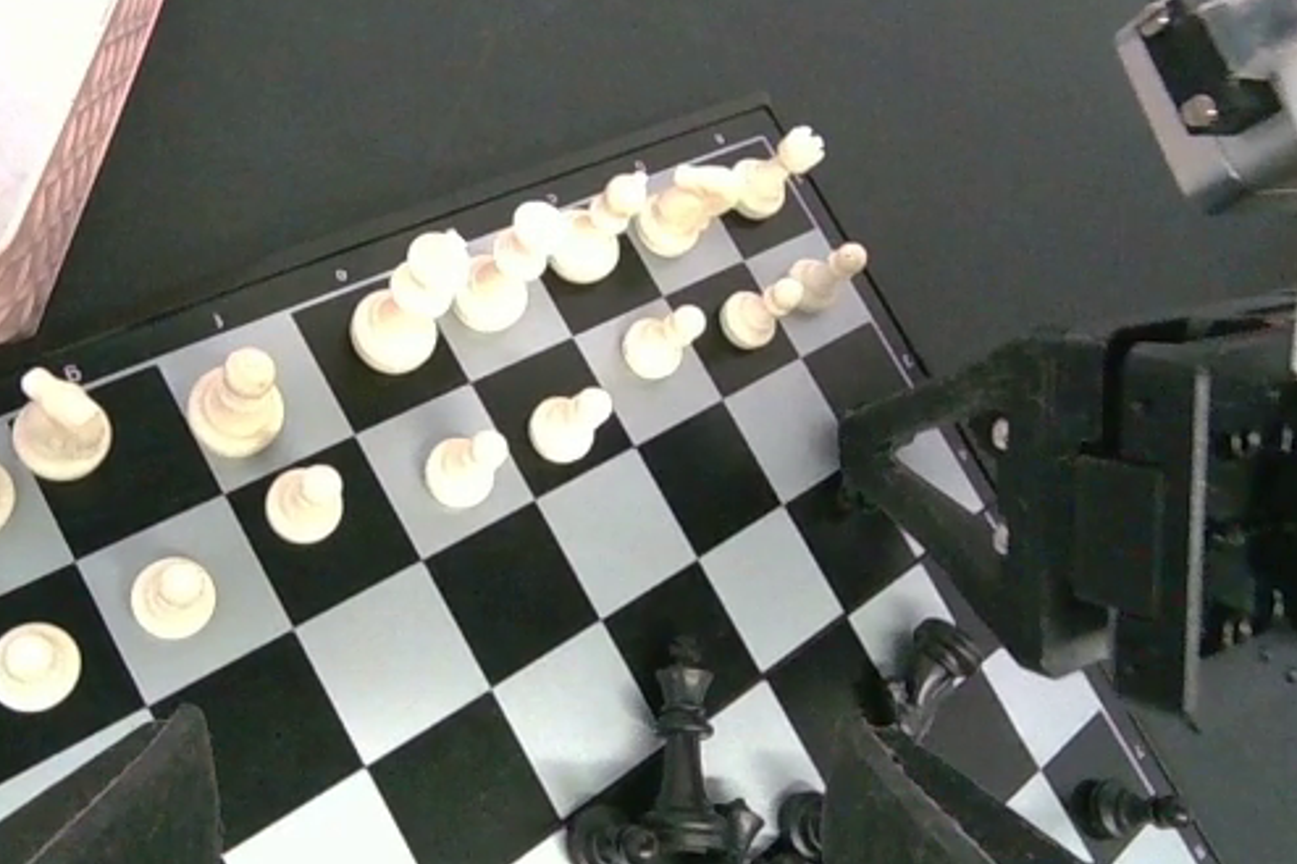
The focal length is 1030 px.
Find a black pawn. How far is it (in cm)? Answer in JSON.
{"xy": [610, 849], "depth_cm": 21.4}
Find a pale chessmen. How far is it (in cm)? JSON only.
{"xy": [61, 432], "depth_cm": 19.1}
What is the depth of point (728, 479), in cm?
26.4
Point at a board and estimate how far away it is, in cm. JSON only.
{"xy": [424, 686], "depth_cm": 21.8}
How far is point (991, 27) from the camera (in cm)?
40.0
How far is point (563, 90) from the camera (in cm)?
30.6
